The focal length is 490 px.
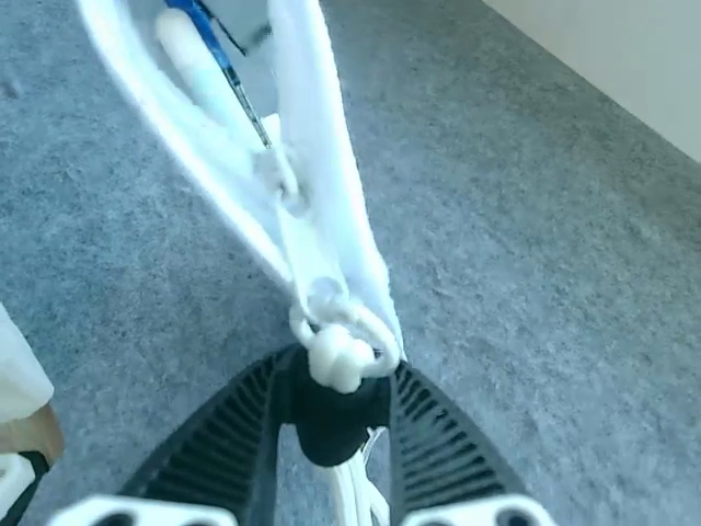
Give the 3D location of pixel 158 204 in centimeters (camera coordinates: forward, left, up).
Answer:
(30.1, 12.5, 3.6)

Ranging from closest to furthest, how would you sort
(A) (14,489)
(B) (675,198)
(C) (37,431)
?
(A) (14,489) → (C) (37,431) → (B) (675,198)

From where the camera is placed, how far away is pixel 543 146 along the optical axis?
403 mm

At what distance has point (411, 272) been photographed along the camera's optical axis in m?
0.304

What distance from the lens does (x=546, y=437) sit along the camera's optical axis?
25.6 cm

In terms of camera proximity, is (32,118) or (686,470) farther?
(32,118)

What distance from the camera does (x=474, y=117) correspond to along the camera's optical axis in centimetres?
41.0

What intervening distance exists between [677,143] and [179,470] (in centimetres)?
49.3

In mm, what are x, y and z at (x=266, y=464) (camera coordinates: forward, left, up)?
(91, 18, -37)

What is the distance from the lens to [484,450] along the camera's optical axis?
9.0 cm

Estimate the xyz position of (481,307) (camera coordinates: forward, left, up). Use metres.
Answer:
(0.298, -0.071, -0.026)

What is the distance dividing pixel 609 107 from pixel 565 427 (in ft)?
1.063

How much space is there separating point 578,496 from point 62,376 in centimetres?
25.4

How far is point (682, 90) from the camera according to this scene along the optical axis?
1.378 feet

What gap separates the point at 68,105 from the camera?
0.336 m

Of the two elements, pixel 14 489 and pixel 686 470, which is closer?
pixel 14 489

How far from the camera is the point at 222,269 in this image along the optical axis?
28.2 cm

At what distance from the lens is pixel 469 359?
0.275 meters

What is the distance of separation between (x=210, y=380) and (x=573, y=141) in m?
0.341

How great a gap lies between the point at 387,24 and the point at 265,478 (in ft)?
1.544

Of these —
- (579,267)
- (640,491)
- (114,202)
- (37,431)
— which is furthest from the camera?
(579,267)

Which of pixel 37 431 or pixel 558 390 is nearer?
pixel 37 431

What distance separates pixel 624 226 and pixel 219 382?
0.300 metres
